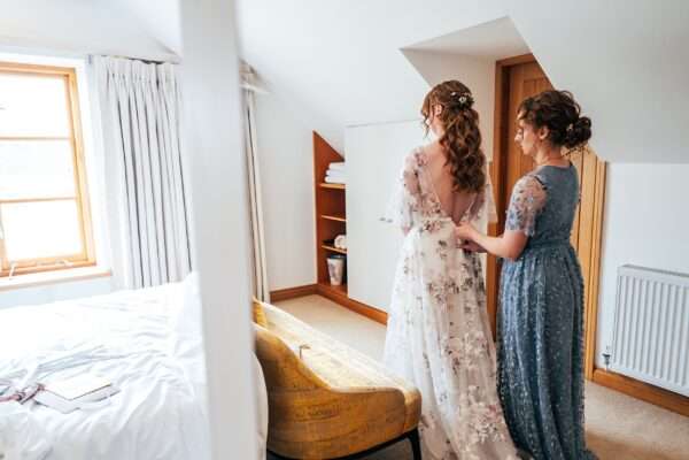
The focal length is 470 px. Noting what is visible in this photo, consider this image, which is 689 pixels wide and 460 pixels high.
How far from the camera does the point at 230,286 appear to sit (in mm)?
354

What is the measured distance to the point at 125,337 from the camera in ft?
6.36

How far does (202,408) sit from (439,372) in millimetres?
843

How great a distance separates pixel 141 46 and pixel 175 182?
955 millimetres

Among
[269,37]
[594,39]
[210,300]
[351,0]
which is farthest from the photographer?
[269,37]

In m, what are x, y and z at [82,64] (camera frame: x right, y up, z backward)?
(-1.72, 1.08, -3.07)

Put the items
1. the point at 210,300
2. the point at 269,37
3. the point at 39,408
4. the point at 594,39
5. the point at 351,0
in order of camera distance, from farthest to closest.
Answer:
the point at 269,37 > the point at 351,0 > the point at 594,39 > the point at 39,408 > the point at 210,300

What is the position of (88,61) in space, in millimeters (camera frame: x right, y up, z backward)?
(-1644, 1082, -3010)

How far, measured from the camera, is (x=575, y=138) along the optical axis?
1585 mm

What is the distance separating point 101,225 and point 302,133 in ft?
5.54

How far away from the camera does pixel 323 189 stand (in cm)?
407

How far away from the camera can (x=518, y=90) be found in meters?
2.67

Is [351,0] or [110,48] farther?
[110,48]

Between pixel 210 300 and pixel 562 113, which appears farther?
pixel 562 113

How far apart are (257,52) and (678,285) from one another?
9.00 feet

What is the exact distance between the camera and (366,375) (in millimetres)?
1769

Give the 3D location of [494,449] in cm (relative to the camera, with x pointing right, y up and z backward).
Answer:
(55, -80, -171)

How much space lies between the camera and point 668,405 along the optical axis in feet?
7.09

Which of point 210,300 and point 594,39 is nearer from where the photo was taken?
point 210,300

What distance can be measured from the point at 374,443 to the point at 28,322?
1670mm

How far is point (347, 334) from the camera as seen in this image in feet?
10.5

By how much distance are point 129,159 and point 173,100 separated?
501mm

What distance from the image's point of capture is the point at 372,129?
3.24m
